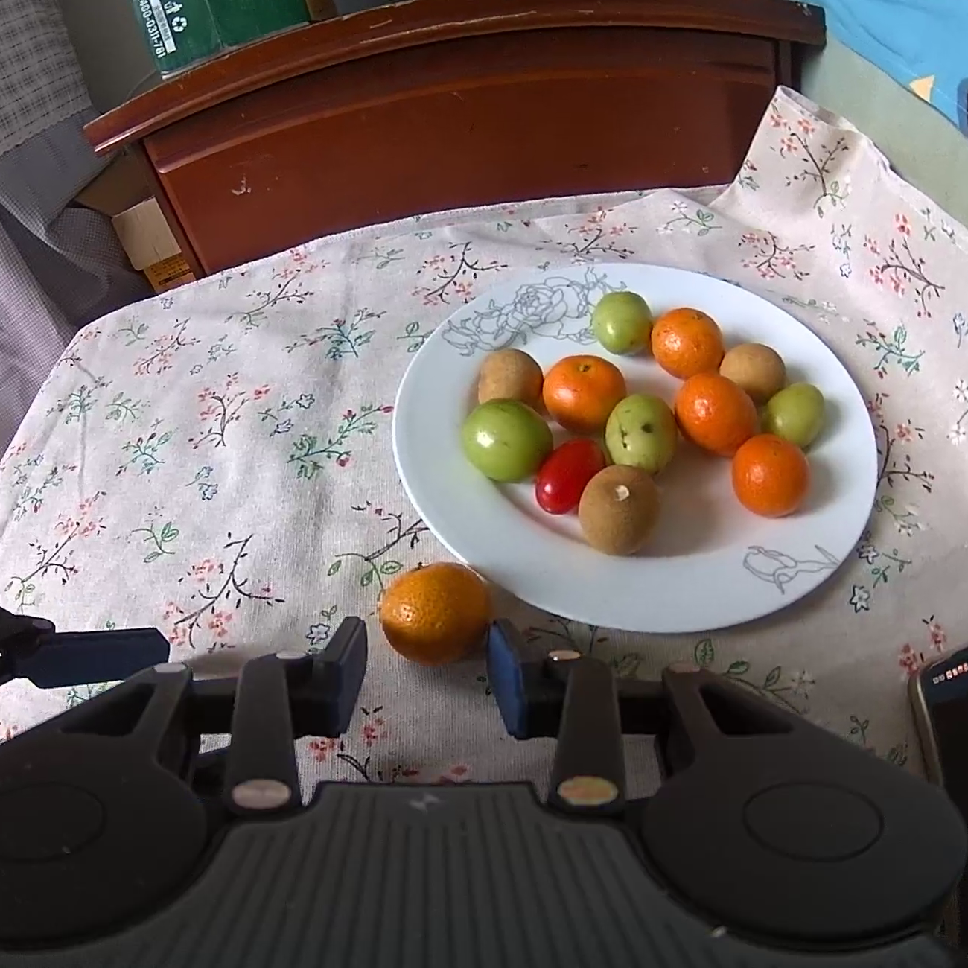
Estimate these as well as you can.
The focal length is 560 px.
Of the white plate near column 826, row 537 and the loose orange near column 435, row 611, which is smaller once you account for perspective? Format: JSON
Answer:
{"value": "loose orange"}
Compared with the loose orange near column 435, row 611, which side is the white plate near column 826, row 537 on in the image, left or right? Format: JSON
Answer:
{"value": "right"}
